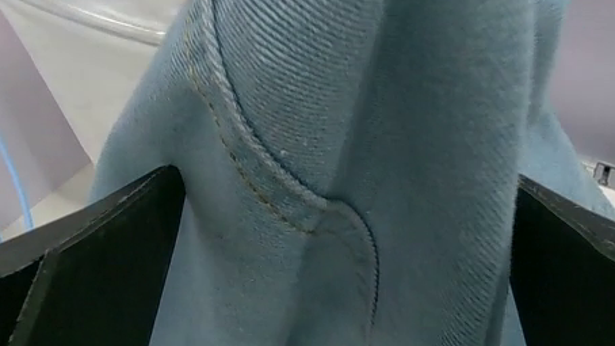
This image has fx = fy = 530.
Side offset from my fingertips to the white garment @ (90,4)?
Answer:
left 21.4 cm
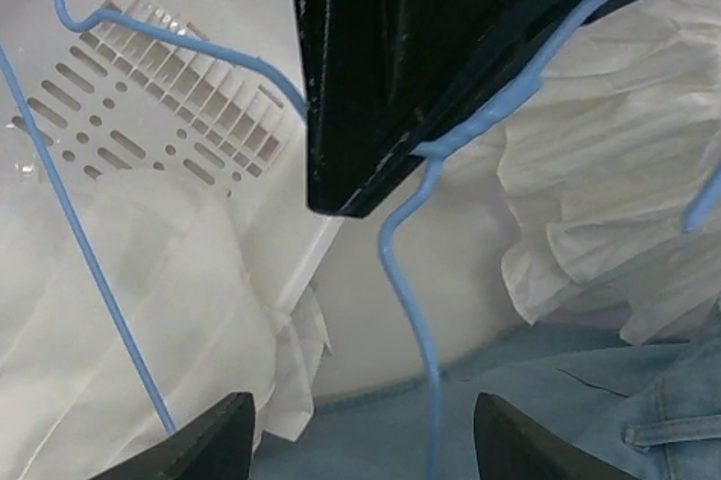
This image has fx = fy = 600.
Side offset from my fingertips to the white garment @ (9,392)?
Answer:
left 18.3 cm
